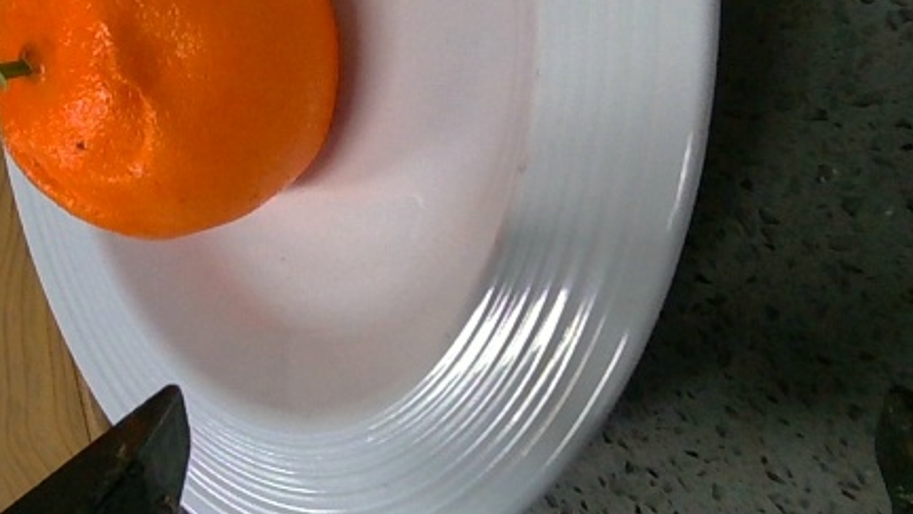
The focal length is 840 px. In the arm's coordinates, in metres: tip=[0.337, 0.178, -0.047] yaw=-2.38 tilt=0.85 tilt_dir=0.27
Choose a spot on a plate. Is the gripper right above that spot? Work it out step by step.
Plate: pixel (396, 347)
Where the gripper would land: (623, 364)
Error right in the image: about -0.059 m
Error up in the image: about -0.014 m (as if seen from straight overhead; perspective puts the point's pixel above the landing spot)
Image right, in the arm's axes = (cos(yaw), sin(yaw)) = (cos(-2.38), sin(-2.38)) = (-0.724, -0.690)
Image up, in the arm's axes = (-sin(yaw), cos(yaw)) = (0.690, -0.724)
Move = error right * image right + error up * image up = -0.059 * (-0.724, -0.690) + (-0.014) * (0.690, -0.724) = (0.033, 0.051) m
New position = tip + move = (0.337, 0.178) + (0.033, 0.051) = (0.370, 0.229) m
Distance to move = sqrt(0.033^2 + 0.051^2) = 0.061 m
Lined up (within 0.02 m)? 0.061 >= 0.02, so no
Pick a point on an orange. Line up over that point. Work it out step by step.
Orange: pixel (161, 9)
Where the gripper would land: (623, 364)
Error right in the image: about -0.084 m
Error up in the image: about 0.051 m
Image right, in the arm's axes = (cos(yaw), sin(yaw)) = (cos(-2.38), sin(-2.38)) = (-0.724, -0.690)
Image up, in the arm's axes = (-sin(yaw), cos(yaw)) = (0.690, -0.724)
Move = error right * image right + error up * image up = -0.084 * (-0.724, -0.690) + 0.051 * (0.690, -0.724) = (0.096, 0.021) m
New position = tip + move = (0.337, 0.178) + (0.096, 0.021) = (0.433, 0.199) m
Distance to move = sqrt(0.096^2 + 0.021^2) = 0.098 m
Lined up before moving (within 0.02 m)? 0.098 >= 0.02, so no
